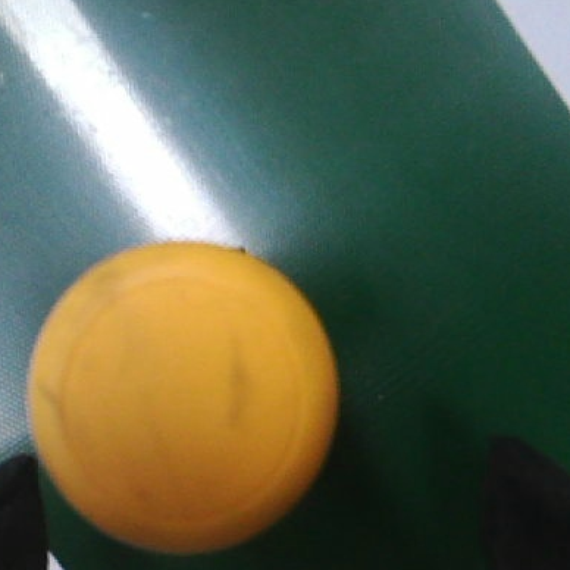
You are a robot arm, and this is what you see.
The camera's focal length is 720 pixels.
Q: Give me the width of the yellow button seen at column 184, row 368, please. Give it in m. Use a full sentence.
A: The span of the yellow button seen at column 184, row 368 from edge to edge is 0.047 meters.
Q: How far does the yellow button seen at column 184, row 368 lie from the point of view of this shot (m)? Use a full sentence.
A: Relative to the camera, the yellow button seen at column 184, row 368 sits at a depth of 0.105 meters.
